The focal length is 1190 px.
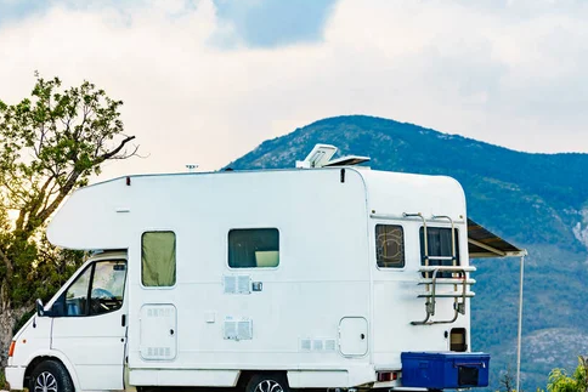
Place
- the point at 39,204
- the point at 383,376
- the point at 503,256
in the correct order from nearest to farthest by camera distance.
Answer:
the point at 383,376 → the point at 503,256 → the point at 39,204

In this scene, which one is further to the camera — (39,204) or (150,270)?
(39,204)

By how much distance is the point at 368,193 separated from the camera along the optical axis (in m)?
14.4

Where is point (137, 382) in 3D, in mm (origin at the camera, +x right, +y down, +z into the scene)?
(-2015, 2415, 15400)

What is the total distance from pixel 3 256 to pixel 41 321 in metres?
10.4

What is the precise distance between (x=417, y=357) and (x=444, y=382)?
0.45 metres

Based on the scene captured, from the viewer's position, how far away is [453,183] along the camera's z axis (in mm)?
15703

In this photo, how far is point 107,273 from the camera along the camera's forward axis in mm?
15883

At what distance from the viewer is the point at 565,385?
63.0 ft

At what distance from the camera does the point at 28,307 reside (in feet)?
87.4

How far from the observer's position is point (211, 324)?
14998 mm

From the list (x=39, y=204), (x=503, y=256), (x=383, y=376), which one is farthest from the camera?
(x=39, y=204)

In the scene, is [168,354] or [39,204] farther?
[39,204]

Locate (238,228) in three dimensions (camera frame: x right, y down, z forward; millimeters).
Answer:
(-690, 410, 14906)

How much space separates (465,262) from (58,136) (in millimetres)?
14528

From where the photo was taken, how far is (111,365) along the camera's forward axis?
15685 mm

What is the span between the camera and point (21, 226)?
2679 centimetres

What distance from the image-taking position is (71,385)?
52.3ft

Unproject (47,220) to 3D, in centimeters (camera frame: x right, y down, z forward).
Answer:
(-556, 55, 2706)

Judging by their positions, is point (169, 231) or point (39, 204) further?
point (39, 204)

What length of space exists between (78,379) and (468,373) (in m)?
5.21

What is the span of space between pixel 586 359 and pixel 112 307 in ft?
29.7

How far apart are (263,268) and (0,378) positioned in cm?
992
